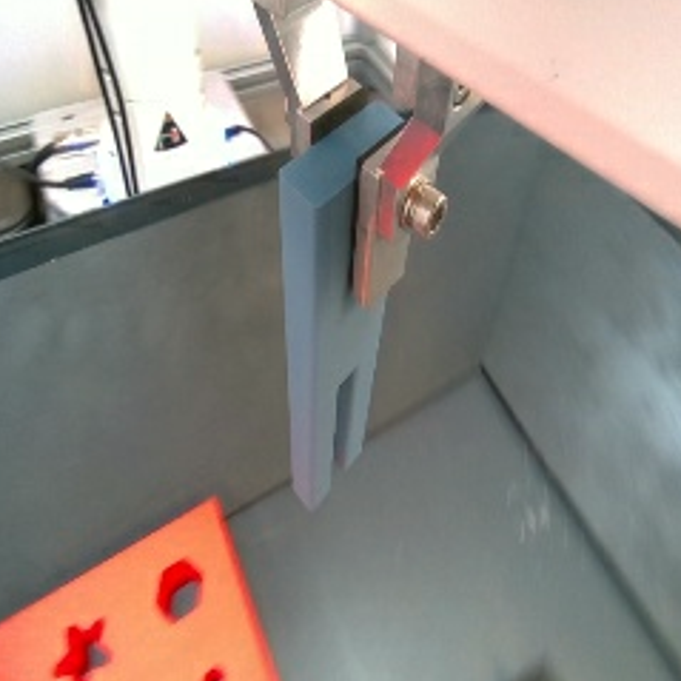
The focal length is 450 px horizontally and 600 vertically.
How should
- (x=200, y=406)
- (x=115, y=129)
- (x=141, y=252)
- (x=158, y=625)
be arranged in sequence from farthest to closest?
(x=115, y=129) → (x=200, y=406) → (x=141, y=252) → (x=158, y=625)

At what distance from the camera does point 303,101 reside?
129 mm

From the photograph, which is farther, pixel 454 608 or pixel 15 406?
pixel 454 608

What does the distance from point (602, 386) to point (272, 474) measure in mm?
333

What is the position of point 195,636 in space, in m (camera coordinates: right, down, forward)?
(-0.107, 0.164, 0.320)

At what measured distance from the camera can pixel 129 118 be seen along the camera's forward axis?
45.4 cm

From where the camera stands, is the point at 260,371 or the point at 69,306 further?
the point at 260,371

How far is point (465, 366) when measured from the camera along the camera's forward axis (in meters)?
0.518

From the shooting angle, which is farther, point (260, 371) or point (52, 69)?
point (52, 69)

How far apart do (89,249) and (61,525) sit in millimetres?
168

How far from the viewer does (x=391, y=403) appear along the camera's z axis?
477 millimetres

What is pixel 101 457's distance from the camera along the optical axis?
35.4cm

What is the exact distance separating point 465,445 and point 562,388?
109 mm

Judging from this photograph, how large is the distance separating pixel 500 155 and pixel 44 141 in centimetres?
62.0

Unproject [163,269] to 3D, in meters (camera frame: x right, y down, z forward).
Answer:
(-0.145, -0.044, 0.359)

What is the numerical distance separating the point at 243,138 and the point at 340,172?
559mm

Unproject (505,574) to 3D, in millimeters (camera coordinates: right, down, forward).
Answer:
(155, 164, 421)

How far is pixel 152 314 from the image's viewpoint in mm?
360

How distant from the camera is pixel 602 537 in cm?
43.5

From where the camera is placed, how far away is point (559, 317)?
483mm

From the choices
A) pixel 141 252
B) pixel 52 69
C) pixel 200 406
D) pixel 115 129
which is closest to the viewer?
pixel 141 252

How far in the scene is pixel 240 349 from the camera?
39.5 cm

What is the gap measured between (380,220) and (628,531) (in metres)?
0.426
